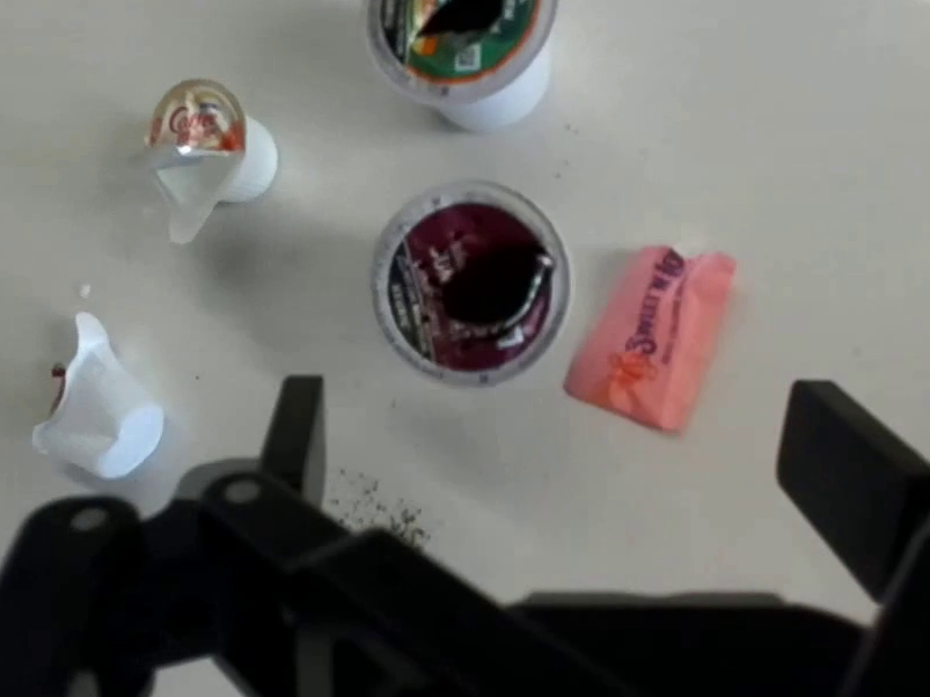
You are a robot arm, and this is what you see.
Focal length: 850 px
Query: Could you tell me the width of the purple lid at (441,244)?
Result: Roughly 4.8 cm.
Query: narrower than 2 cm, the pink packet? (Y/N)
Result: N
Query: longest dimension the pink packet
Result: Around 4.6 cm long.
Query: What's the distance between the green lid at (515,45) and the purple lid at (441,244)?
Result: Looks like 5.1 cm.
